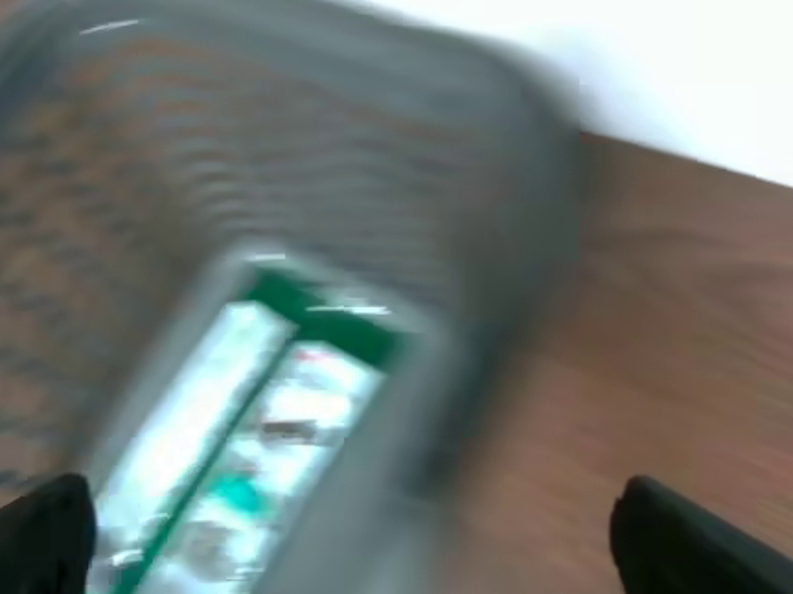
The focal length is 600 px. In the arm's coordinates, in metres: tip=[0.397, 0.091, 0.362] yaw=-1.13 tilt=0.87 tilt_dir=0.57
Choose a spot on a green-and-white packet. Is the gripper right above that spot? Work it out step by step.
Green-and-white packet: at (252, 425)
Where the gripper would land: (417, 543)
Gap right in the picture ≈ -0.118 m
Gap up in the picture ≈ 0.080 m
Picture right, in the arm's axes = (cos(yaw), sin(yaw)) = (cos(-1.13), sin(-1.13)) = (0.427, -0.904)
Picture up, in the arm's axes = (-sin(yaw), cos(yaw)) = (0.904, 0.427)
Move = gap right × picture right + gap up × picture up = -0.118 × (0.427, -0.904) + 0.080 × (0.904, 0.427) = (0.022, 0.141) m
Goal = tip + move = (0.397, 0.091) + (0.022, 0.141) = (0.419, 0.232) m
Length of the move = √(0.022² + 0.141²) = 0.143 m
Lined up (within 0.02 m)? 0.143 ≥ 0.02, so no
